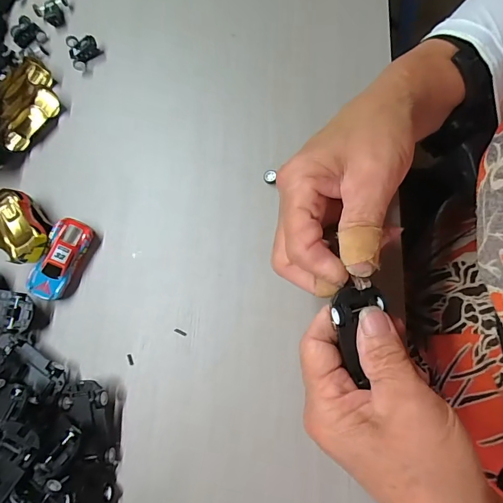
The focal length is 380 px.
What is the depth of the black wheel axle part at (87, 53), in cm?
35.0
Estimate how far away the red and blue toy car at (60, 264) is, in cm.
29.1
